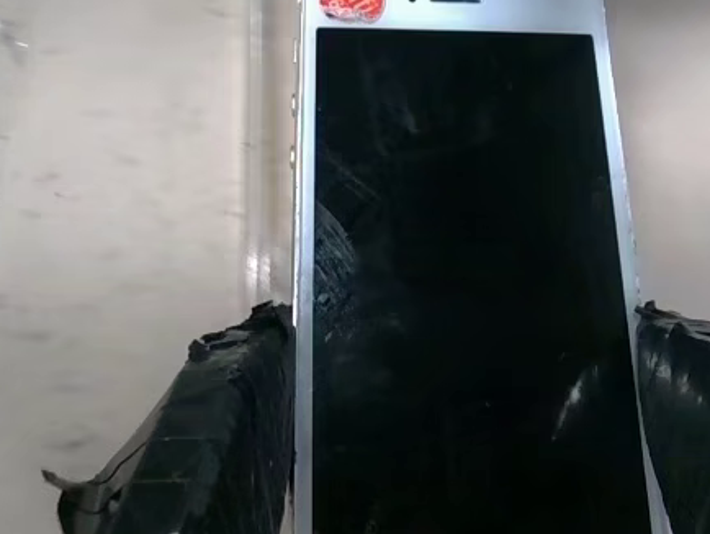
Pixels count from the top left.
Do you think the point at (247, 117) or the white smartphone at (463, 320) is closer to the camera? white smartphone at (463, 320)
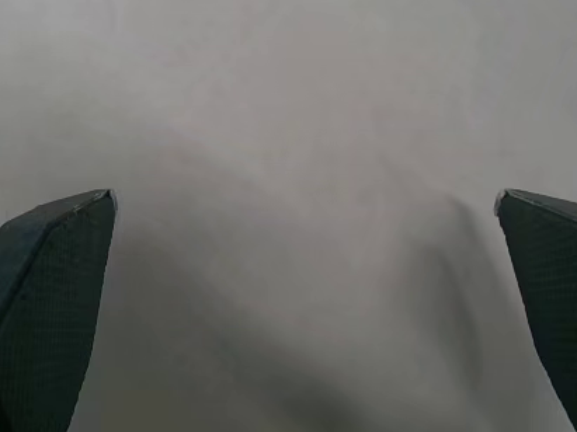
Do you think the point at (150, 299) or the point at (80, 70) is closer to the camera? point at (150, 299)
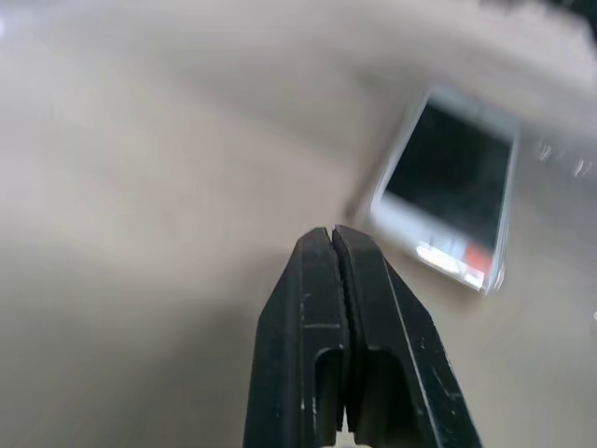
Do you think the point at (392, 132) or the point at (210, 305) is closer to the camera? point at (210, 305)
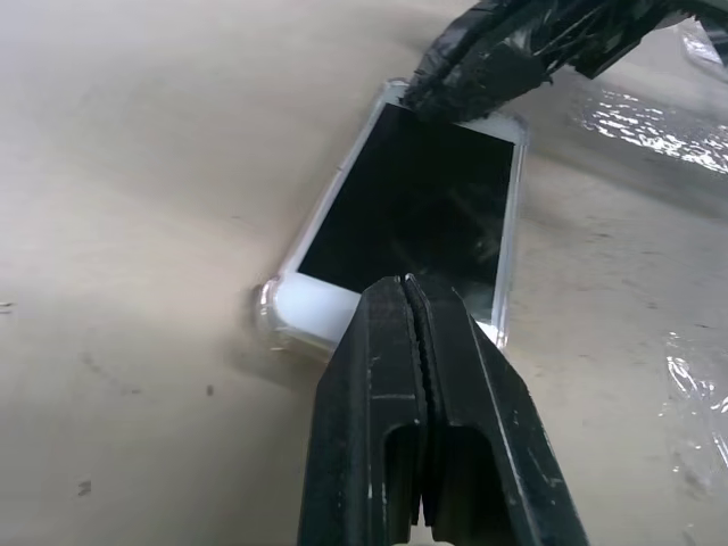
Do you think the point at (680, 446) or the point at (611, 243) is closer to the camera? point at (680, 446)
